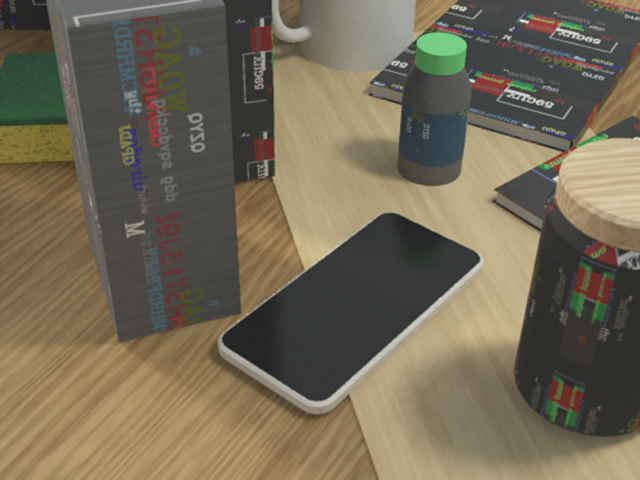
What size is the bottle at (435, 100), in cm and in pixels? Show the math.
Real span ≈ 9.6 cm
Edge pixels: (429, 185), (441, 33)
Span in pixels = sqrt((441 - 429)^2 + (185 - 33)^2) = 152 px
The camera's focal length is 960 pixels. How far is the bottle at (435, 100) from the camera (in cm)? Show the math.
Distance = focal length * real span / span in pixels = 960 * 9.6 / 152 = 60.6 cm
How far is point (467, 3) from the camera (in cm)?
80.7
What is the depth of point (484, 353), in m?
0.499
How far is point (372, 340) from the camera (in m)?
0.494
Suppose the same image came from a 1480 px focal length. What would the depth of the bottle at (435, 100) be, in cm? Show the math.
Distance = focal length * real span / span in pixels = 1480 * 9.6 / 152 = 93.5 cm
